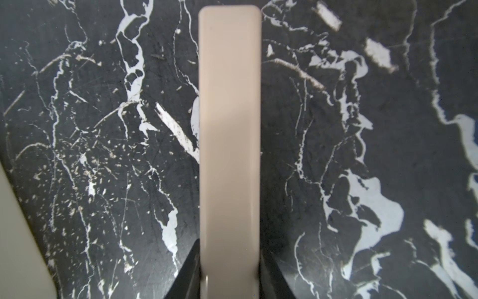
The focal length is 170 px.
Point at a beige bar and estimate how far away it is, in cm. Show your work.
Position in the image: (221, 184)
Opposite edges: (200, 152), (259, 152)
Apparent size = 259 - 200 = 59 px
Real size ~ 2.5 cm
Depth = focal length * real size / apparent size = 170 * 2.5 / 59 = 7.2 cm
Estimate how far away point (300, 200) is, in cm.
10.1
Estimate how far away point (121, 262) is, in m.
0.12
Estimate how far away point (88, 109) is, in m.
0.12
